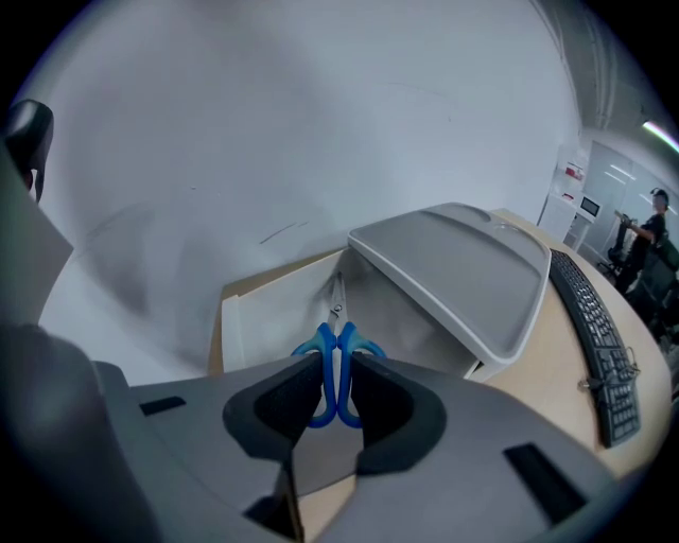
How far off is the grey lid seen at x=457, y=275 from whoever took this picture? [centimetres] The camera is 11.4 centimetres from the grey lid seen at x=457, y=275.
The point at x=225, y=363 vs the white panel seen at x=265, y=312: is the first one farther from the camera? No.
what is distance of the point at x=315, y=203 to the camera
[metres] 0.257 metres from the camera.
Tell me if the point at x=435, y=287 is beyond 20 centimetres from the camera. No.
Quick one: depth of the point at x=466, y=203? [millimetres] Somewhere near 375 millimetres.
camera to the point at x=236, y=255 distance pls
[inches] Looks like 10.2 inches.
